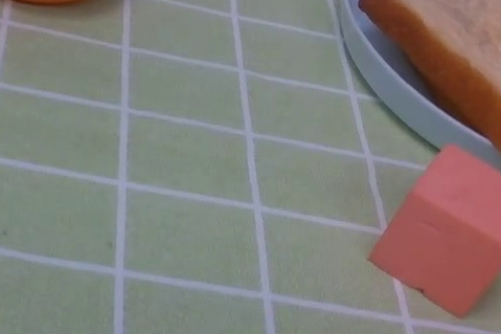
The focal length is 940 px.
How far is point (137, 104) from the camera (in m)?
0.34
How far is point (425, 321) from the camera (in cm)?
30.1
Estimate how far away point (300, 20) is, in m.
0.41
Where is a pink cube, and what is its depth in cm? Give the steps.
Pixel: (453, 229)
Endpoints: (418, 289), (496, 168)
Apparent size = sqrt((496 - 418)^2 + (289 - 168)^2) = 144 px
Physical size: about 4.6 cm
Distance = focal length * physical size / apparent size = 940 * 4.6 / 144 = 30.0 cm
